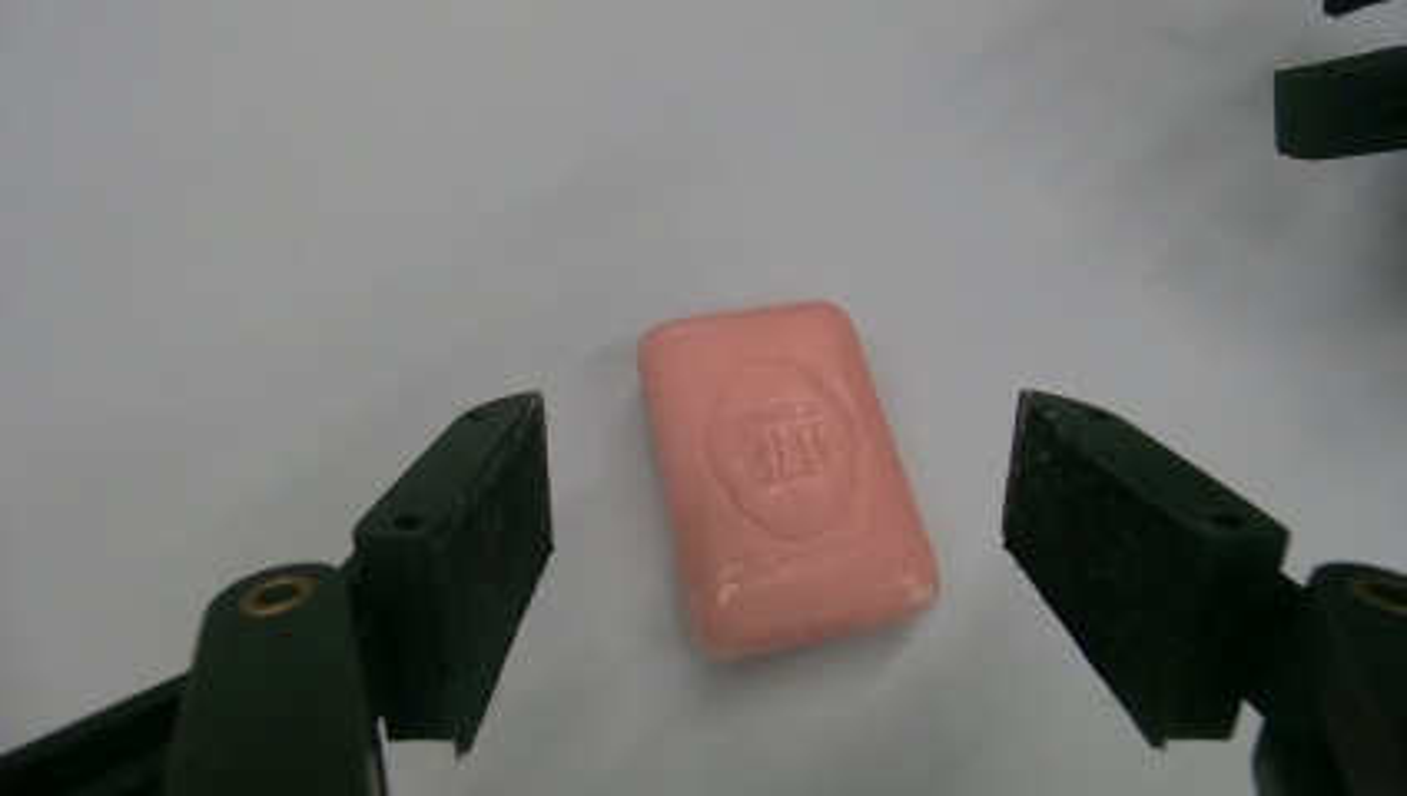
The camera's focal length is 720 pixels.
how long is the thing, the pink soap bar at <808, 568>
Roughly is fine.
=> ~0.08 m.
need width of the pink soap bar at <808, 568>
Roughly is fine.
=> ~0.05 m.
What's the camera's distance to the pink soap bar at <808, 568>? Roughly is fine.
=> ~0.14 m.
